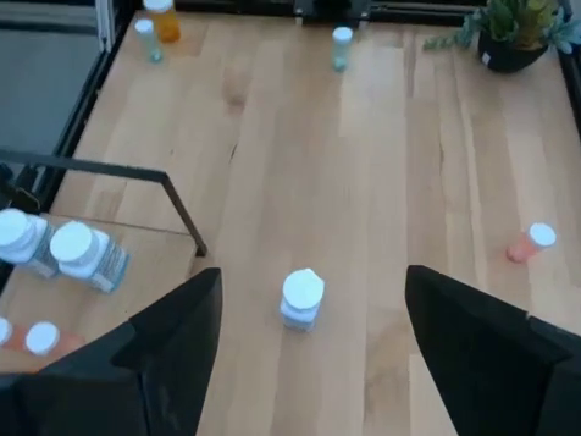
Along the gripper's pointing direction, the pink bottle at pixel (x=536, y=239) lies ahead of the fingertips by 29 centimeters.
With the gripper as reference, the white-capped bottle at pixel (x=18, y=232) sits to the left.
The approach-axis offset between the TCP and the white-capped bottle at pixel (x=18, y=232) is 25 centimeters.
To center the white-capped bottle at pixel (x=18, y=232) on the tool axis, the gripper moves 26 centimeters left and 9 centimeters down.
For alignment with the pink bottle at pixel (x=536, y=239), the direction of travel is right.
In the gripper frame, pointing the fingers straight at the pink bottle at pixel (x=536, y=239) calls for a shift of 26 centimeters right and 11 centimeters down.
